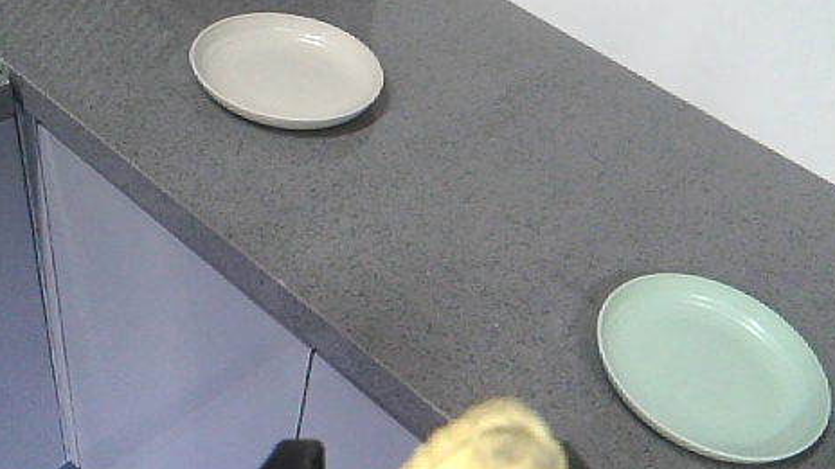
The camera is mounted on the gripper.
Operator: Which way should the gripper drift, left or right, to bump into the plate at (709, 367)?
Robot: Right
Operator: Looking at this photo's reflection in a mirror, which side of the picture is the plate at (709, 367) on, left or right?
Robot: Left
